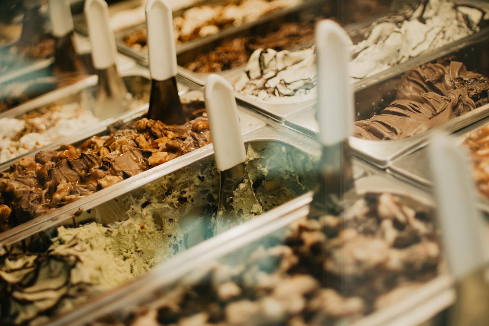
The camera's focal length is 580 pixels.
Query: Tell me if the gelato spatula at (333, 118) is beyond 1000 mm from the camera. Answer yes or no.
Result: no
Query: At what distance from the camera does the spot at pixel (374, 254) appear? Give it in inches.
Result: ~22.9 in
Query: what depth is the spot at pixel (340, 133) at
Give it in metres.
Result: ~0.591 m
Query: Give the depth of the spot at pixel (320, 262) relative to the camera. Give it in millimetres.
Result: ~588 mm
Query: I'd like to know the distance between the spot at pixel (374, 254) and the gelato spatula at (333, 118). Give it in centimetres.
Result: ~14.2 cm
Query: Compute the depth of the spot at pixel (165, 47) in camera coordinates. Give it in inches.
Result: ~31.5 in
